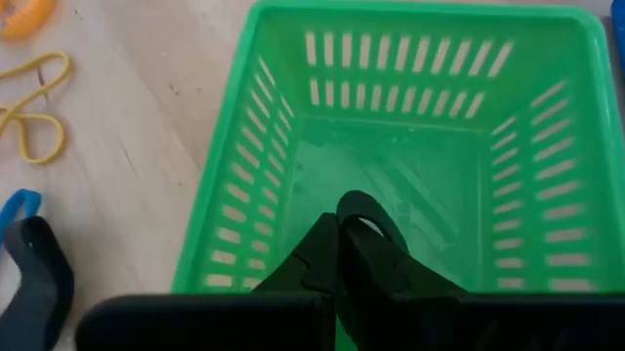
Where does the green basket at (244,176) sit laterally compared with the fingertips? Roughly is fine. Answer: 3 centimeters left
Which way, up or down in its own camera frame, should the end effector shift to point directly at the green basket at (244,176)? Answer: up
